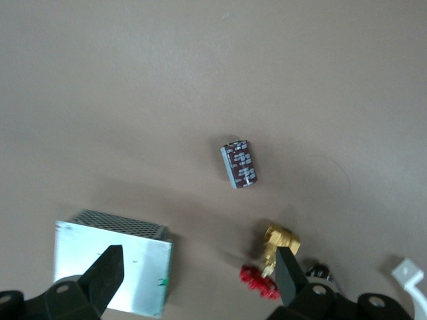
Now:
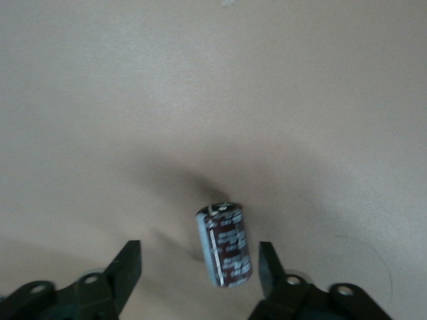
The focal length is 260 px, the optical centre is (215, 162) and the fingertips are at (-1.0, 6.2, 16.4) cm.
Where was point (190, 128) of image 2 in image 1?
[211, 97]
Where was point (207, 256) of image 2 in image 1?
[229, 171]
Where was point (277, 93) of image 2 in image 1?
[263, 68]
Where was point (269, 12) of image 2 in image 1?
[253, 18]
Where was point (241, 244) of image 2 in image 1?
[248, 161]
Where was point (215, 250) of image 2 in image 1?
[233, 166]
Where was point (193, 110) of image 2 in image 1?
[212, 86]
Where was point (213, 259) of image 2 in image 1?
[232, 171]
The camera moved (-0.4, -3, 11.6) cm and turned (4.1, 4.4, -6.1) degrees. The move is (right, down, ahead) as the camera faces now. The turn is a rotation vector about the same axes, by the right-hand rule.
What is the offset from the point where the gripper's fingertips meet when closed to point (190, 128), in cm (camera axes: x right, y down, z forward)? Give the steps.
Match in image 1: (211, 97)
Lens distortion: small
Corrected for the turn = (211, 97) rotated by (-4.1, -4.4, 6.1) degrees = (197, 115)
Parallax in y = 115 − 128 = -13 px
Pixels from centre = 115 − 162 = -47 px
Depth = (focal length × move down − pixels from centre × move ahead) / parallax = (260 × (-3) − (-47) × 11.6) / (-13) = (-780 − (-545.2)) / (-13) = -234.8 / (-13) = 18.1 cm
Right of the camera = (x − centre x) × depth / focal length = (190 − 215) × 18.1 / 260 = -1.7 cm
Down from the camera = (y − centre y) × depth / focal length = (128 − 162) × 18.1 / 260 = -2.4 cm
From the fingertips = (right, down, depth) − fingertips = (-1.7, -2.4, 18.1) − (-1.0, 6.2, 16.4) = (-0.7, -8.6, 1.7) cm
If I closed now, would that point be between the fingertips? no
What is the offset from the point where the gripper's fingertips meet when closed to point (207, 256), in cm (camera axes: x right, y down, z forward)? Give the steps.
Match in image 1: (229, 171)
Lens distortion: small
Corrected for the turn = (229, 171) rotated by (-4.1, -4.4, 6.1) degrees = (207, 190)
Parallax in y = 190 − 256 = -66 px
Pixels from centre = 190 − 162 = 28 px
Depth = (focal length × move down − pixels from centre × move ahead) / parallax = (260 × (-3) − 28 × 11.6) / (-66) = (-780 − 324.8) / (-66) = -1104.8 / (-66) = 16.7 cm
Right of the camera = (x − centre x) × depth / focal length = (207 − 215) × 16.7 / 260 = -0.5 cm
Down from the camera = (y − centre y) × depth / focal length = (256 − 162) × 16.7 / 260 = 6.0 cm
From the fingertips = (right, down, depth) − fingertips = (-0.5, 6.0, 16.7) − (-1.0, 6.2, 16.4) = (0.5, -0.2, 0.3) cm
If I closed now, would that point be between the fingertips? yes
